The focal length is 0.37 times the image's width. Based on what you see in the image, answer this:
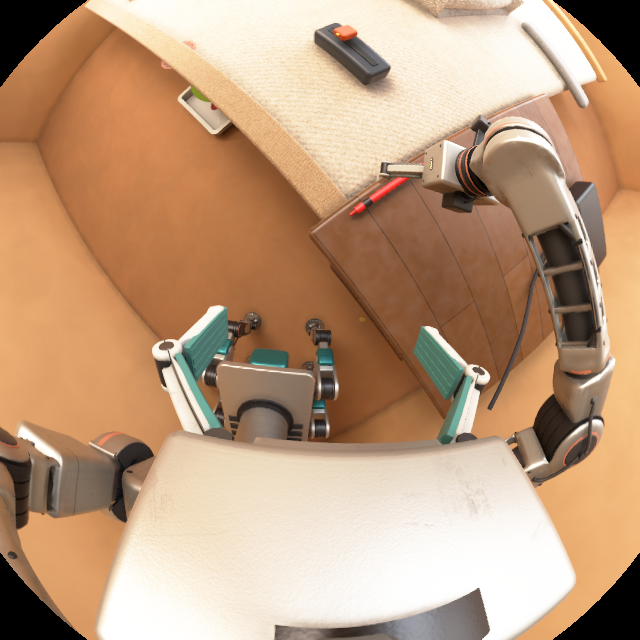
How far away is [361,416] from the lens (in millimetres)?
1511

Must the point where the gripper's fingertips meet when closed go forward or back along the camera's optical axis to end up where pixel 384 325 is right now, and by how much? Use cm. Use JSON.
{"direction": "forward", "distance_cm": 48.2}

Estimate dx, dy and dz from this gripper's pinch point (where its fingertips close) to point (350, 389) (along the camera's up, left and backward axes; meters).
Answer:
(-0.416, -0.182, -1.234)

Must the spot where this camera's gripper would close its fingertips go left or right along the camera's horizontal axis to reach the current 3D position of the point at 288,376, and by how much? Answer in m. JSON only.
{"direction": "left", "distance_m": 0.096}

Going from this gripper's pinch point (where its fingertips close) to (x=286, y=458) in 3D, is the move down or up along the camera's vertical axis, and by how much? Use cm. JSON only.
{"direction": "down", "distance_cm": 2.2}

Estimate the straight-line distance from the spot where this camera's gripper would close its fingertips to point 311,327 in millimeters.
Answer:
1013

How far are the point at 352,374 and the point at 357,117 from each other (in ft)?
4.068

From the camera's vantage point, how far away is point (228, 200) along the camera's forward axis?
3.132ft

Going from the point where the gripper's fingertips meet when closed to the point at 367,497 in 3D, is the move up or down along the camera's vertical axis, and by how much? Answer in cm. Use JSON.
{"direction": "down", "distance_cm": 2.7}

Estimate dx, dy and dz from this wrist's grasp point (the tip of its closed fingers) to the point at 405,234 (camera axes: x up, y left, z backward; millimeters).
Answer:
(225, -213, -380)

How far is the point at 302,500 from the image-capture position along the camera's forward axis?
0.036 m

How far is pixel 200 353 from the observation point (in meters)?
0.122

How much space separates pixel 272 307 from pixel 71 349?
1066mm

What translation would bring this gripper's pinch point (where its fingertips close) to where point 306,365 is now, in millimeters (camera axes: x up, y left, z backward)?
(-243, 79, -1126)

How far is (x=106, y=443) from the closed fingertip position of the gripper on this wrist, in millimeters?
489

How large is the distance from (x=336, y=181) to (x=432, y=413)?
4.178ft

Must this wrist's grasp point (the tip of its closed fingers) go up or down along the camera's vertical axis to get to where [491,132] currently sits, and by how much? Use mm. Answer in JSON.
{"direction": "up", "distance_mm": 182}

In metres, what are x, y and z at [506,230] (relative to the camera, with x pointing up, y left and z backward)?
(0.273, -0.570, -0.536)

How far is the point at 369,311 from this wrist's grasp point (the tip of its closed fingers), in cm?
48.8

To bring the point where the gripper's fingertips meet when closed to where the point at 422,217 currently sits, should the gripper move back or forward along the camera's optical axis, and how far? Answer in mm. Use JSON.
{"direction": "forward", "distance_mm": 361}
